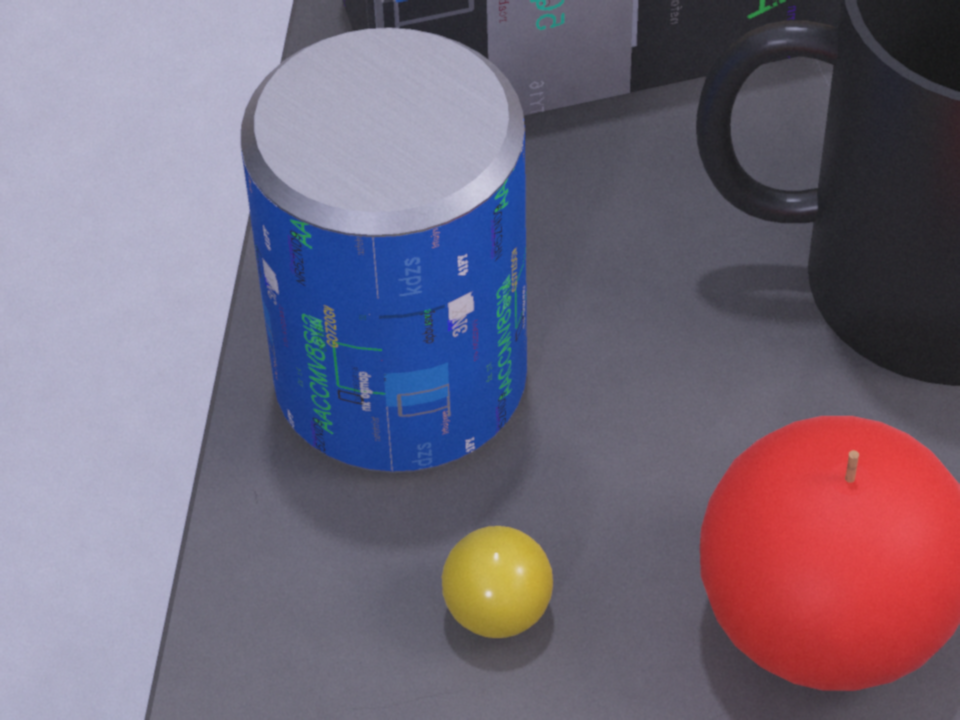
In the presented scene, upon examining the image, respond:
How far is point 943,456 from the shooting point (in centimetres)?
70.3

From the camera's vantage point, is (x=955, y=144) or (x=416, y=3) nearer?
(x=955, y=144)

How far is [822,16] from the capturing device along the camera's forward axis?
0.792 m

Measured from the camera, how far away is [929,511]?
24.31 inches

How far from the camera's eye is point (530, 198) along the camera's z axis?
768mm

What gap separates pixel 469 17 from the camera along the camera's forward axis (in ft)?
2.460

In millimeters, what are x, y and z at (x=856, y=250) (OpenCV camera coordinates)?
(107, -31, 698)

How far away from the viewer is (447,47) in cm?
65.4

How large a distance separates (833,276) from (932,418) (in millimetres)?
50

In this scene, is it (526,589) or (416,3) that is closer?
(526,589)

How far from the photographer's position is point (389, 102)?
0.642 m

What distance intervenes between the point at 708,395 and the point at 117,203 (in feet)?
4.404

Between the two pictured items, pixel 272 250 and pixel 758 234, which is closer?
pixel 272 250

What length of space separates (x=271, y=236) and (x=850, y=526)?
0.544 ft

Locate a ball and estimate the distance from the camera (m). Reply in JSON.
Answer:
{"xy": [497, 582], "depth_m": 0.647}

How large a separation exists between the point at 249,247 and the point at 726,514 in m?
0.200

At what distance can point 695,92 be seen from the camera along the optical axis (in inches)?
31.32

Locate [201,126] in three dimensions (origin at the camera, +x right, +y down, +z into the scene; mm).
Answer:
(-232, -195, 2056)
